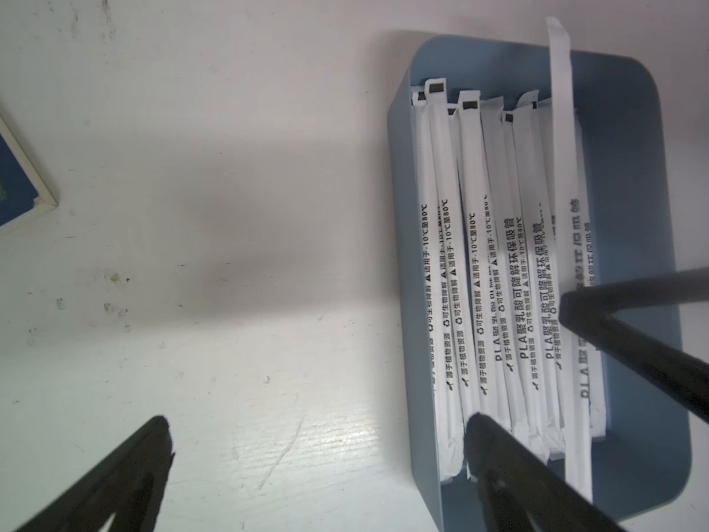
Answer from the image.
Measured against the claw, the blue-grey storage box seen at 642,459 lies right.
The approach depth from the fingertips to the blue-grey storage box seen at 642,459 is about 66 mm.
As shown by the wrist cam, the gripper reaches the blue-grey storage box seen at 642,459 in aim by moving down.
